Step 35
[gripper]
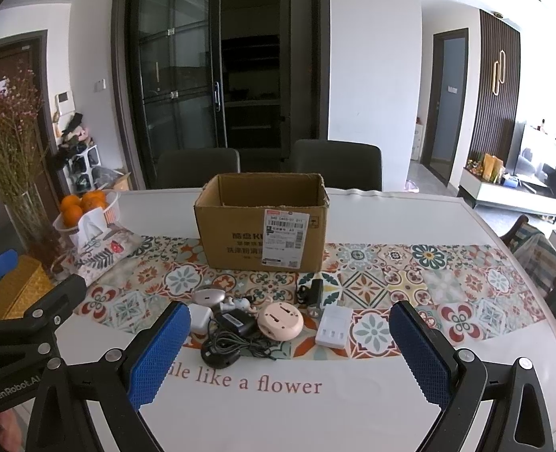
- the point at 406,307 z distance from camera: 9 centimetres
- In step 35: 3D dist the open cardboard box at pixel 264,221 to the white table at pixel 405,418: 38 centimetres
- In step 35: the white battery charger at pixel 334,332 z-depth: 35 centimetres
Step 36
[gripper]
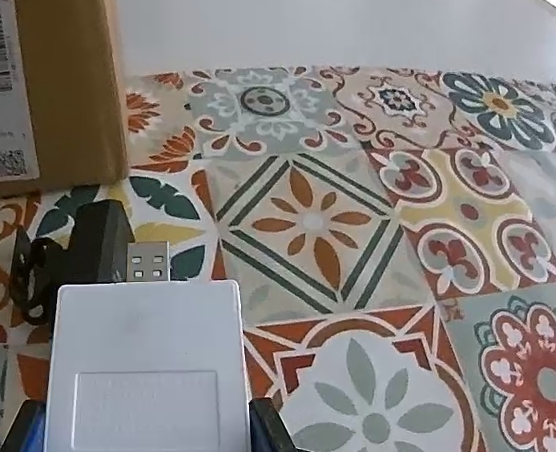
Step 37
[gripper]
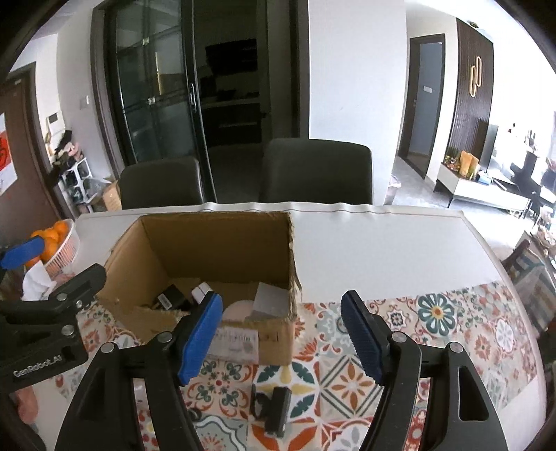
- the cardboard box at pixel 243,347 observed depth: 20 centimetres
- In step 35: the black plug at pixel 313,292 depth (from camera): 41 centimetres
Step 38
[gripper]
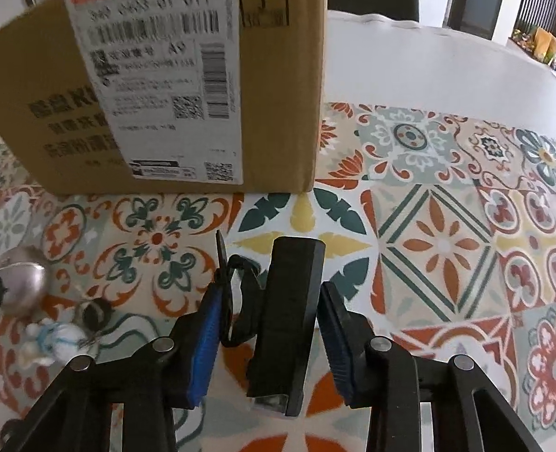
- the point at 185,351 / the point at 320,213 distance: 12 centimetres
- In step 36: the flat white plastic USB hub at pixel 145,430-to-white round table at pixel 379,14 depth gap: 32 centimetres
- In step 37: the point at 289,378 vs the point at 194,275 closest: the point at 289,378
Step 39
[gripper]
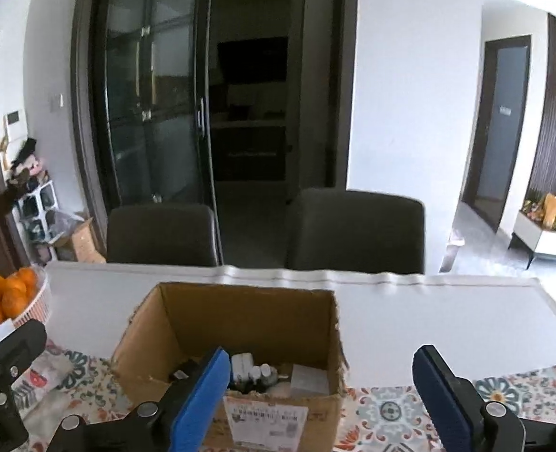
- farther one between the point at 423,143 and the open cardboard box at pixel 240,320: the point at 423,143
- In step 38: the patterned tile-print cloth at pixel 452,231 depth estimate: 16 centimetres
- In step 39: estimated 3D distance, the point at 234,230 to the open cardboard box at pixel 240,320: 209 centimetres
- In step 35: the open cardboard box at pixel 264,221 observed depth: 41 centimetres
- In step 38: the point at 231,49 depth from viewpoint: 10 centimetres
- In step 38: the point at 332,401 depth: 12 centimetres
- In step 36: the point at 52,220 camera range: 22 centimetres
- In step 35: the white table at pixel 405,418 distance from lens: 23 centimetres
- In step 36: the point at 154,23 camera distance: 36 centimetres
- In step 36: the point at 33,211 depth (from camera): 22 centimetres
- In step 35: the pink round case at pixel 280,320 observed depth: 35 centimetres
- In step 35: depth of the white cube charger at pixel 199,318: 36 centimetres
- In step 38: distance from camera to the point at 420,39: 33 centimetres
